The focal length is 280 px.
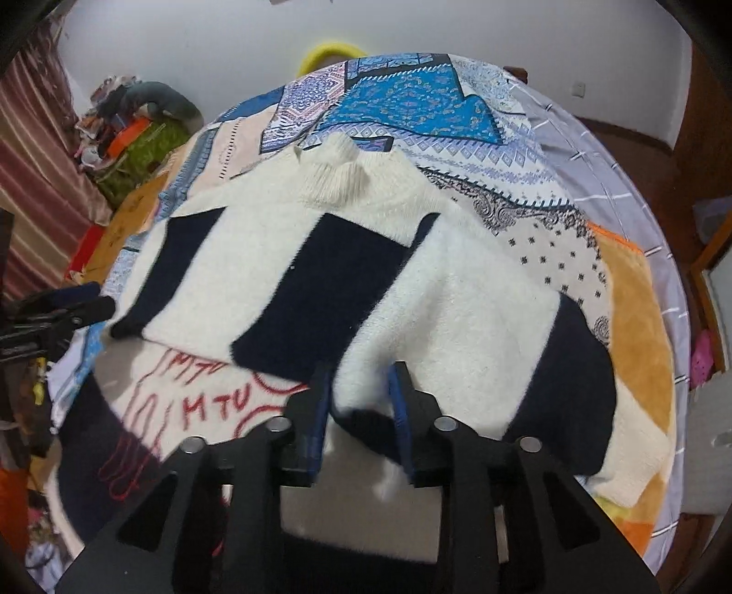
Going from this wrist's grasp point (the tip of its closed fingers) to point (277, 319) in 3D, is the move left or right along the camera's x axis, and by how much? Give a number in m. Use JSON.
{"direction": "left", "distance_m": 0.050}

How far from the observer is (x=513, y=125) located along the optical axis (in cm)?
30.9

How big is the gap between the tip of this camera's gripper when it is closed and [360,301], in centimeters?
5.7

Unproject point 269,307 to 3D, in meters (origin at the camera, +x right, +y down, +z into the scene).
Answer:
(-0.055, 0.003, 0.172)

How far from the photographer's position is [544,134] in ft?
0.98

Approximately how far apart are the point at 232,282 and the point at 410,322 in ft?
0.42

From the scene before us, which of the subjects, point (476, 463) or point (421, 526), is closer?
point (476, 463)

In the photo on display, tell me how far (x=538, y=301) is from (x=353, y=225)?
133 millimetres

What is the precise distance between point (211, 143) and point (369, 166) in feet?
1.84

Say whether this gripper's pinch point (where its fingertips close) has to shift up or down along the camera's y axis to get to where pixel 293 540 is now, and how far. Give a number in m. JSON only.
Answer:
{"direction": "down", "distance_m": 0.063}

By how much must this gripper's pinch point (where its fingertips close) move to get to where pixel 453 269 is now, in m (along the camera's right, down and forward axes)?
(0.050, -0.055, 0.014)

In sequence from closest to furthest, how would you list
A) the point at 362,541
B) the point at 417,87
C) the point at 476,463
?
the point at 476,463, the point at 362,541, the point at 417,87

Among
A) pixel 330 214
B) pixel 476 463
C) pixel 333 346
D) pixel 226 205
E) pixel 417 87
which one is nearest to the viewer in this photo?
pixel 476 463

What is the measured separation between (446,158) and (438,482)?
1.028 feet

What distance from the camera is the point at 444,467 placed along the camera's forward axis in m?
0.06

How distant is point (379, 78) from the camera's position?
42.8 cm

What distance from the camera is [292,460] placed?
0.07 meters

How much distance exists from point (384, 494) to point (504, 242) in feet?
0.70

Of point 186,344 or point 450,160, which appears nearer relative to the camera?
point 186,344

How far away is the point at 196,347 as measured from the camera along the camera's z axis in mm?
168

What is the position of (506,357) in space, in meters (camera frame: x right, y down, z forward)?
(0.077, 0.028, 0.129)

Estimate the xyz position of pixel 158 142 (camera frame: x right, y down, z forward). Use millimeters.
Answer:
(-1123, -910, 1107)

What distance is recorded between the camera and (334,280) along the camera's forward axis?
179 mm

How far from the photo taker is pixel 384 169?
219 mm

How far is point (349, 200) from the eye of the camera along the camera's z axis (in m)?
0.21

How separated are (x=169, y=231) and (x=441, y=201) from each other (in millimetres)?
283

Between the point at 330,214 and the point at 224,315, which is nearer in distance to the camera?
the point at 224,315
